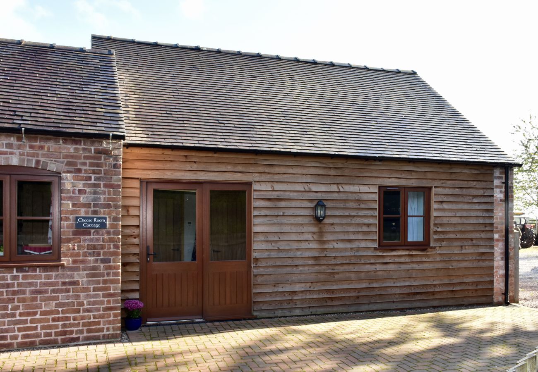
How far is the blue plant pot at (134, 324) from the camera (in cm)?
666.8
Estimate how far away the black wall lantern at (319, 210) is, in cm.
793.0
